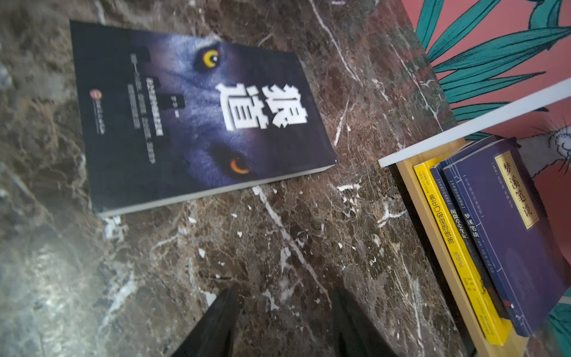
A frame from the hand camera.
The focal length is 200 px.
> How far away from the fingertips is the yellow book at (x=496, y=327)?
Approx. 29.7 cm.
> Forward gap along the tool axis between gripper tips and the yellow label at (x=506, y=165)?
Approx. 17.9 cm.
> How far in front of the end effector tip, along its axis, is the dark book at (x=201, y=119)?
Approx. 12.0 cm.
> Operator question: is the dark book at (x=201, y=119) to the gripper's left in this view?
Yes.
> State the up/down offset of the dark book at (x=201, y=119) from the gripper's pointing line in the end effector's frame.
Up by 5.6 cm.
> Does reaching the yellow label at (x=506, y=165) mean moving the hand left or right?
Right.
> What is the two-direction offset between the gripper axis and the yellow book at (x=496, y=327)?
Right by 24.6 cm and down by 15.1 cm.
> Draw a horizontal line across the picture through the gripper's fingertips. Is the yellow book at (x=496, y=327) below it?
Yes.
